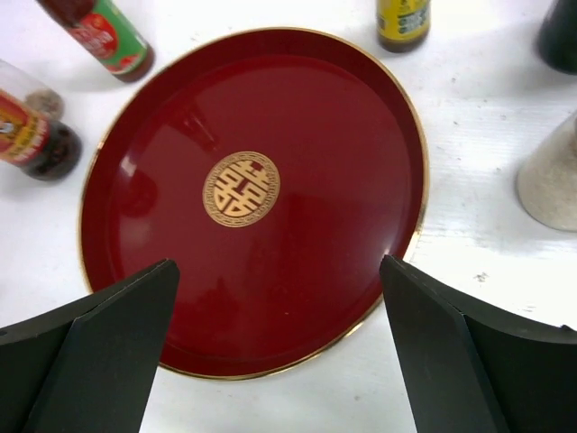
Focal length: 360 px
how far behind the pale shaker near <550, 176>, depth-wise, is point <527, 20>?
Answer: 3.2 inches
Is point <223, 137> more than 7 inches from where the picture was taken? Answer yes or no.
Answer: yes
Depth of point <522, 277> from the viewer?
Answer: 9.1 inches
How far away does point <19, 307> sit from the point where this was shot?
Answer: 13.4 inches
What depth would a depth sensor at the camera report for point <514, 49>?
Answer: 11.0 inches
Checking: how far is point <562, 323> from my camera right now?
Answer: 8.5 inches
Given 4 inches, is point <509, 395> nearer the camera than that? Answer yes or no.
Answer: yes
